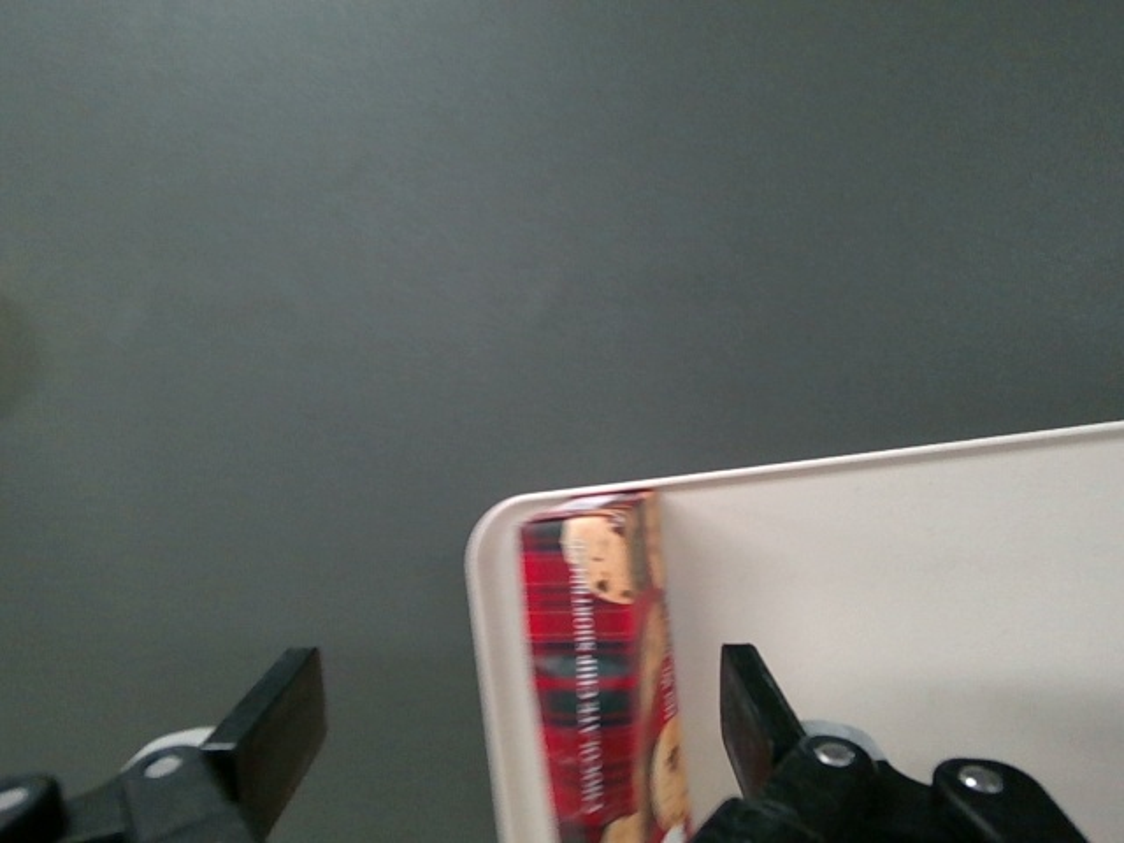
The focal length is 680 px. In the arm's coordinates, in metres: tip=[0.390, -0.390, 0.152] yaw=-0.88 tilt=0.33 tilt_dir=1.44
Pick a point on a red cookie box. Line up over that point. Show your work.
Red cookie box: at (599, 633)
Spot straight below the gripper: (561, 611)
Gap right in the image ≈ 0.011 m
Gap up in the image ≈ -0.007 m
Image right, in the arm's axes = (cos(yaw), sin(yaw)) = (cos(-0.88), sin(-0.88)) = (0.637, -0.771)
Image up, in the arm's axes = (-sin(yaw), cos(yaw)) = (0.771, 0.637)
Move = gap right * image right + gap up * image up = 0.011 * (0.637, -0.771) + (-0.007) * (0.771, 0.637) = (0.002, -0.013) m
Goal = tip + move = (0.390, -0.390) + (0.002, -0.013) = (0.392, -0.403) m
Distance to move = sqrt(0.002^2 + (-0.013)^2) = 0.013 m
Lined up to begin with (within 0.02 m)? 0.013 < 0.02, so yes
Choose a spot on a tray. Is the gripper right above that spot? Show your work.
Tray: at (926, 596)
Spot straight below the gripper: (561, 611)
Gap right in the image ≈ 0.128 m
Gap up in the image ≈ -0.007 m (measured parallel to the ground, though from here the point appears above the landing spot)
Image right, in the arm's axes = (cos(yaw), sin(yaw)) = (cos(-0.88), sin(-0.88)) = (0.637, -0.771)
Image up, in the arm's axes = (-sin(yaw), cos(yaw)) = (0.771, 0.637)
Move = gap right * image right + gap up * image up = 0.128 * (0.637, -0.771) + (-0.007) * (0.771, 0.637) = (0.076, -0.103) m
Goal = tip + move = (0.390, -0.390) + (0.076, -0.103) = (0.466, -0.493) m
Distance to move = sqrt(0.076^2 + (-0.103)^2) = 0.128 m
Lined up (within 0.02 m)? 0.128 >= 0.02, so no
